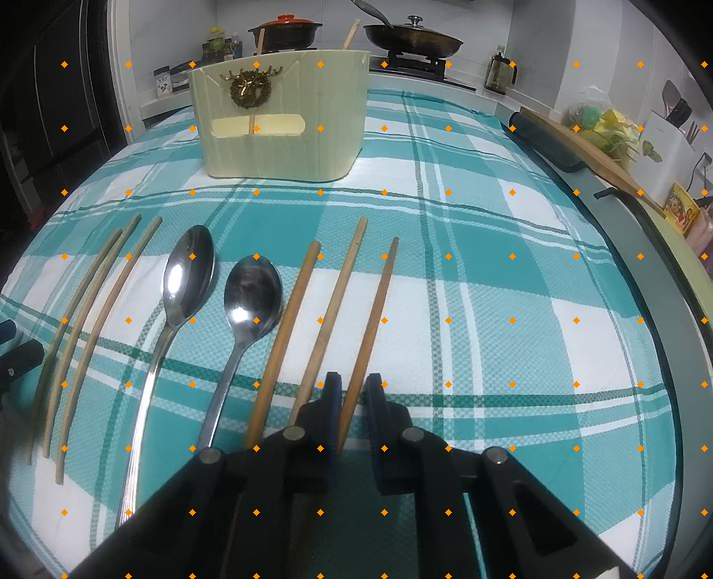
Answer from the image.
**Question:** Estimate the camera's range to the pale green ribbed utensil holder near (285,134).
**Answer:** Approximately 19.4 centimetres.

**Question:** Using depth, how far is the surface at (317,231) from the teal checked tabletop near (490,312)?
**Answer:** Around 13.0 centimetres.

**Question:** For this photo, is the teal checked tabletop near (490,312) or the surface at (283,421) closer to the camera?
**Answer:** Closer: the surface at (283,421)

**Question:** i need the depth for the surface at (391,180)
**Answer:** About 23.9 centimetres.

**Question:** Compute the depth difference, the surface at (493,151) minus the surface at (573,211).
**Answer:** by 7.3 centimetres

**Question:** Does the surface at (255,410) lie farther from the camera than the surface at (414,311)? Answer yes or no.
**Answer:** No

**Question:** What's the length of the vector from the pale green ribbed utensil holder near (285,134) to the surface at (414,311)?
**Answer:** About 18.0 centimetres apart.

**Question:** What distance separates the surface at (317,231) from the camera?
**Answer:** Somewhere near 19.0 centimetres.

